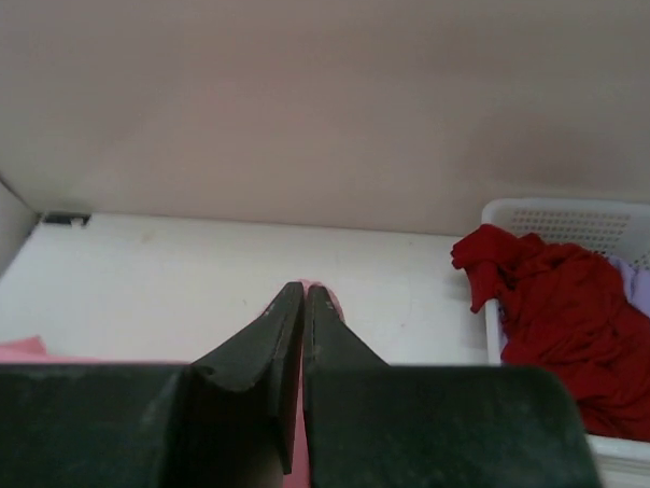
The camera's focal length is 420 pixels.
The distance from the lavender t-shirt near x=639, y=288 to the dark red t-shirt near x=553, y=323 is 13.2 cm.
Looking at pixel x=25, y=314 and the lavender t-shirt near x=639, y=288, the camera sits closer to the lavender t-shirt near x=639, y=288.
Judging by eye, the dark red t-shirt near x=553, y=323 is 53.5 cm from the camera.
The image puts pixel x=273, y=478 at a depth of 8.4 cm.
